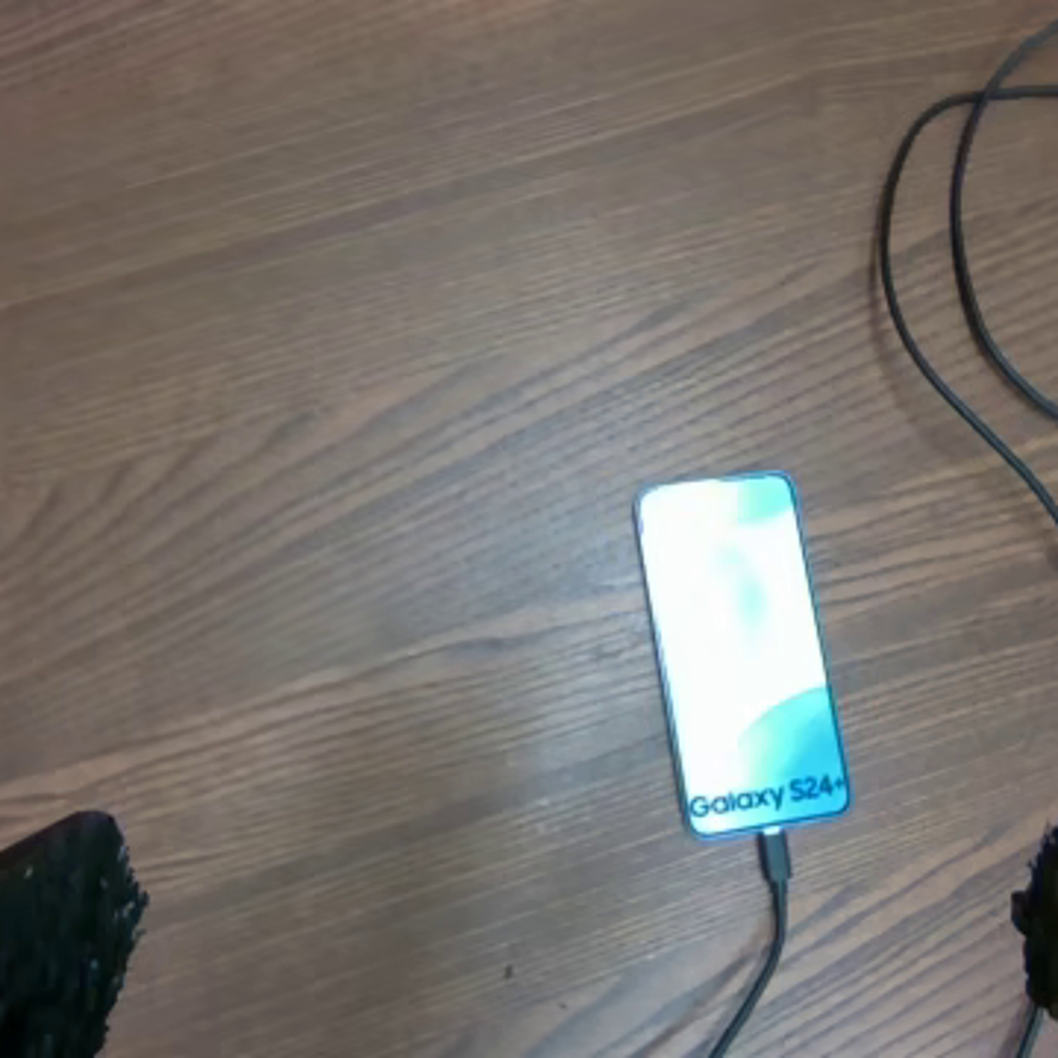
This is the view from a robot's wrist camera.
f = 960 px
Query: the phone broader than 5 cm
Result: Yes
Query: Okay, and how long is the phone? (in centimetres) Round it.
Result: 16 cm
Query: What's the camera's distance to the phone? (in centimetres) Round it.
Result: 43 cm
